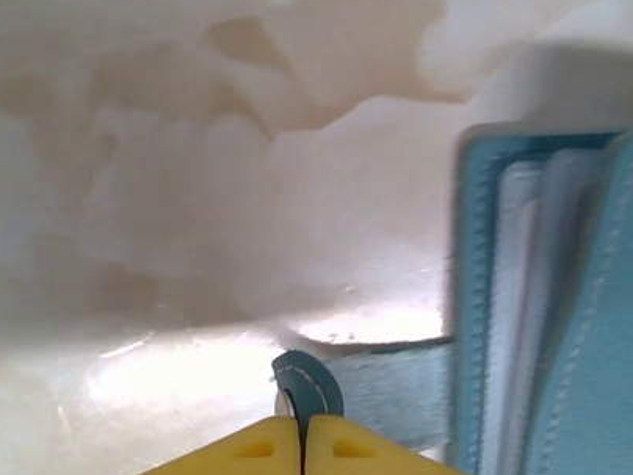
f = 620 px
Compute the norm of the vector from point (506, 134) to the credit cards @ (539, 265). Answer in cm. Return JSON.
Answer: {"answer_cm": 2.5}
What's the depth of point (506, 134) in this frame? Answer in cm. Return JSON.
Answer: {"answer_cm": 11.3}
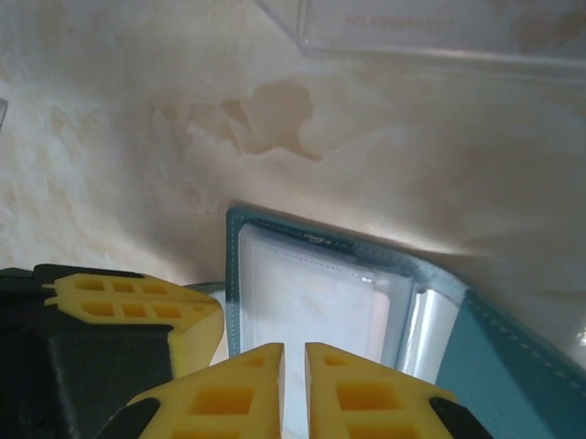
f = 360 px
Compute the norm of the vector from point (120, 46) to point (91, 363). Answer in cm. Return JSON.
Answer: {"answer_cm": 13.4}
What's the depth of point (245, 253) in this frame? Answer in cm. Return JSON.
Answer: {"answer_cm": 14.9}
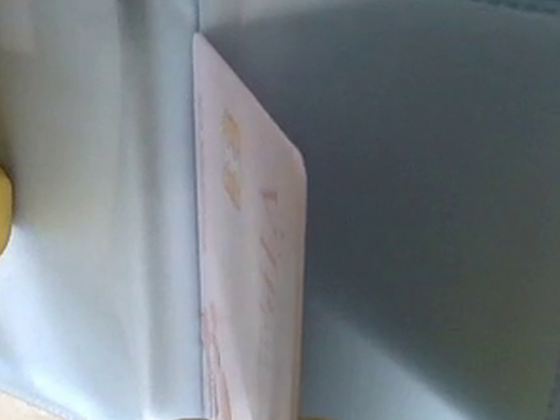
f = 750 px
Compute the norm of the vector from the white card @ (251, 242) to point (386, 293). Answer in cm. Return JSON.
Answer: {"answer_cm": 3.0}
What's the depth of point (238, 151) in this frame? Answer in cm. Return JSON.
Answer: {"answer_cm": 10.2}
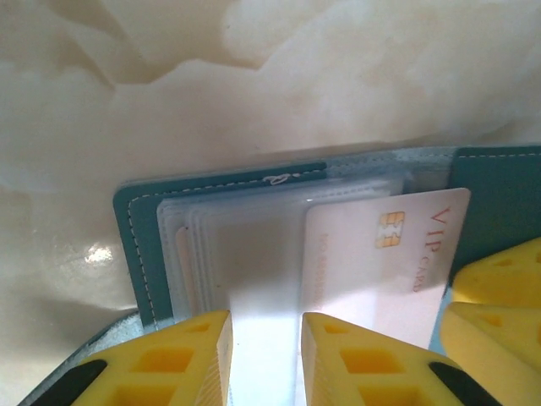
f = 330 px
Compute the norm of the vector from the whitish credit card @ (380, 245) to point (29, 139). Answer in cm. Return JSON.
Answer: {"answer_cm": 9.7}
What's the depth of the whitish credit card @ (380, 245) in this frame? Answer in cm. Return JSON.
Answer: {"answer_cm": 10.1}
